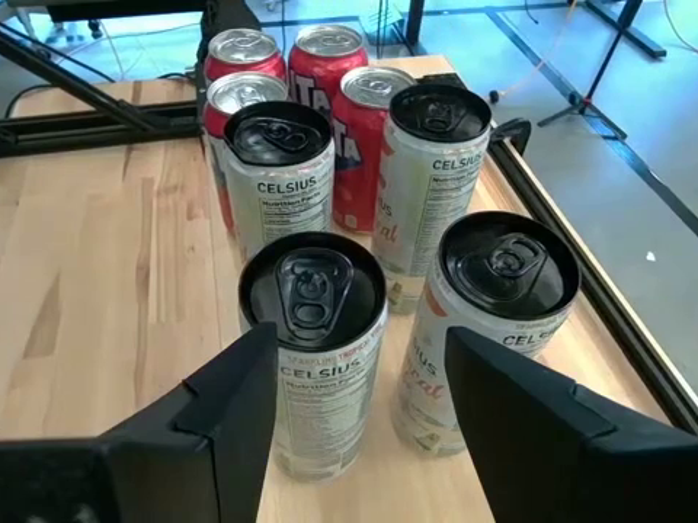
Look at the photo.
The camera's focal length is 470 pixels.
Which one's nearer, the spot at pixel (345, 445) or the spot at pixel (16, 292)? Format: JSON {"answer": "spot at pixel (345, 445)"}
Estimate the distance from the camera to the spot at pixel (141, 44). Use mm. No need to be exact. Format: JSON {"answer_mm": 2471}
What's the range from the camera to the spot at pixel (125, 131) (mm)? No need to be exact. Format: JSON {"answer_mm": 695}
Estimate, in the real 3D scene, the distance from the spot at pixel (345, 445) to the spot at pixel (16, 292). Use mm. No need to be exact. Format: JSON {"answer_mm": 476}
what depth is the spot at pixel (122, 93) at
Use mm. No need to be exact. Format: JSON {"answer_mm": 783}
